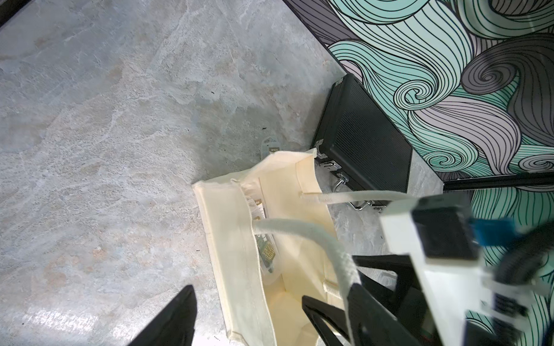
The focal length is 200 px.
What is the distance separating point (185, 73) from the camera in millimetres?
339

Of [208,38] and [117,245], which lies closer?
[117,245]

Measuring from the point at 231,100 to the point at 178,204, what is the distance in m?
0.197

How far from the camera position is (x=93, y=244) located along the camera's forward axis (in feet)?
0.812

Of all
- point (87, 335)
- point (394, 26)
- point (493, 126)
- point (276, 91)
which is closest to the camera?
point (87, 335)

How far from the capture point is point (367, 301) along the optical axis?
80mm

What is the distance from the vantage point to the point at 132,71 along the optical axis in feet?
0.977

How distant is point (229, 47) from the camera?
39.1 centimetres

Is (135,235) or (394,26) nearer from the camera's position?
(135,235)

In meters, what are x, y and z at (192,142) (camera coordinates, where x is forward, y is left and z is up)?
(0.329, 0.140, 0.047)

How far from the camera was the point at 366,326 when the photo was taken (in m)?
0.077

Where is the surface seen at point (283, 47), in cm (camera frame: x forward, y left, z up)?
(46.6, -1.3, 26.9)

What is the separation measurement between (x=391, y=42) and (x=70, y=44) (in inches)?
25.22

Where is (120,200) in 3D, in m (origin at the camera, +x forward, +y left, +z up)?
(0.268, 0.213, -0.035)

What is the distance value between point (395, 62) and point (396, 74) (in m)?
0.037

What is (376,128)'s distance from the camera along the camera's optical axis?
514 millimetres

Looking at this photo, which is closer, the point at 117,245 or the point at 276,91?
the point at 117,245

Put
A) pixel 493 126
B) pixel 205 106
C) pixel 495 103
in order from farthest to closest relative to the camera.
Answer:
pixel 493 126 > pixel 495 103 > pixel 205 106

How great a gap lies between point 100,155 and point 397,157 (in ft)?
2.065

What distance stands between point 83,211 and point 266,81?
1.190 feet

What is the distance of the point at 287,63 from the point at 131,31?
29.5cm

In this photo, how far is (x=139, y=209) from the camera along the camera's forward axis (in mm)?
278

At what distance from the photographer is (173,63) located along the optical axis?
331 mm
